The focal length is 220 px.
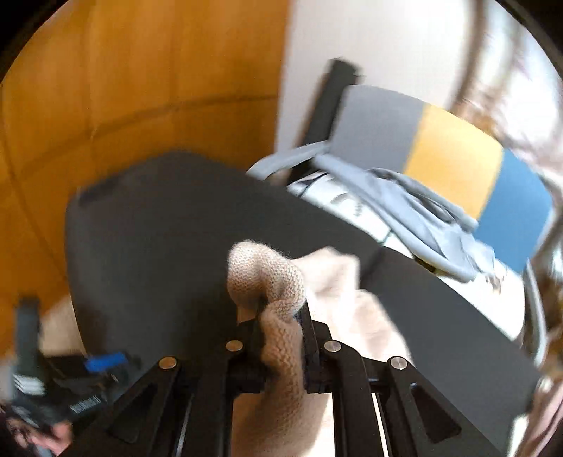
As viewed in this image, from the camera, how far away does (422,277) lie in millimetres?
398

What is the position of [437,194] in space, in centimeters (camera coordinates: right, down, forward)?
(57.5, -18.6, 62.5)

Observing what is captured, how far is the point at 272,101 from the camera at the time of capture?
115.2 cm

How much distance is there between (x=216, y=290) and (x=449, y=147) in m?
0.94

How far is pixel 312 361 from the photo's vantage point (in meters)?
0.07

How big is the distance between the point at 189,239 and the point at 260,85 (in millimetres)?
1090

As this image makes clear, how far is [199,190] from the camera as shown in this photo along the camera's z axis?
567 millimetres

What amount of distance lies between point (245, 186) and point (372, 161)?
598 millimetres

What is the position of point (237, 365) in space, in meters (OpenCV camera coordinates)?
(-0.017, 0.046, 0.072)

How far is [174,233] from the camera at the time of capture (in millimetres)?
441

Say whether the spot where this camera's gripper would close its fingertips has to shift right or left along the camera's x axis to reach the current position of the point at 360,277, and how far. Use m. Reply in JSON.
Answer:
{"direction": "right", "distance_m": 0.152}

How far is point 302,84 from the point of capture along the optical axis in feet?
3.55

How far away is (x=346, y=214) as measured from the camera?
0.69 m

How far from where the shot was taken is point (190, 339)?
284 mm

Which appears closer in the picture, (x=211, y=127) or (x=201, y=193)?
(x=201, y=193)

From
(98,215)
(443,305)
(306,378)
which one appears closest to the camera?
(306,378)

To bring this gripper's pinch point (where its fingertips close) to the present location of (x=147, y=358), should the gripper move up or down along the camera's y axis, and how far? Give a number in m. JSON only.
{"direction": "down", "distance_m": 0.135}

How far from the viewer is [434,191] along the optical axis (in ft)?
2.09

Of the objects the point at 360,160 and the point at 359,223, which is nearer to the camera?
the point at 359,223

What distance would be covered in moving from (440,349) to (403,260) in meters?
0.22

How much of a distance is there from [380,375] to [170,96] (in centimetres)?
106.6

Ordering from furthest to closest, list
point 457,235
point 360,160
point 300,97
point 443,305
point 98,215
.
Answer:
point 300,97 > point 360,160 > point 457,235 > point 98,215 > point 443,305

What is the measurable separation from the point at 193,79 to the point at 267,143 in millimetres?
728

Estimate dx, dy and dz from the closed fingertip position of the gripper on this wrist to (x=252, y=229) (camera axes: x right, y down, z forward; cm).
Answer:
(-6.2, -7.1, 33.5)

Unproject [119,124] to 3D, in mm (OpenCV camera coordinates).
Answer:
(-647, -486, 578)

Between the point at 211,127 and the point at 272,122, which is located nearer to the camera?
the point at 211,127

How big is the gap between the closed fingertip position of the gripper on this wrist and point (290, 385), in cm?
6.2
